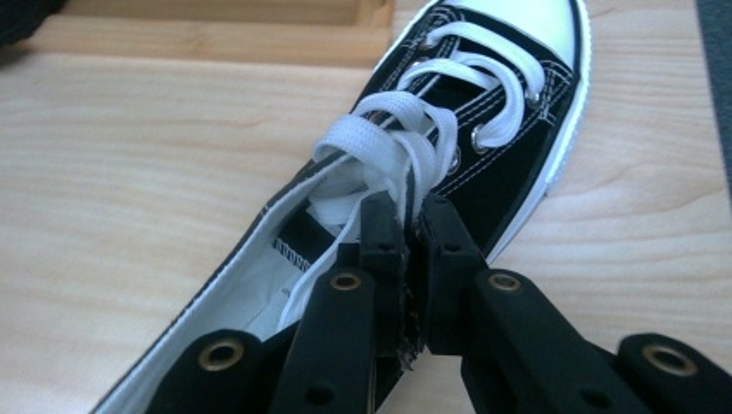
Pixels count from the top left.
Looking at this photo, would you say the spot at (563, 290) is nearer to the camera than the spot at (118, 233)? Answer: Yes
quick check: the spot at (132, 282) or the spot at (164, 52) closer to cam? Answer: The spot at (132, 282)
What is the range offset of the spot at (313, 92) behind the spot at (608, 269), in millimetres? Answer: 45 mm
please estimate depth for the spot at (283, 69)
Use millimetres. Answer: 214 mm
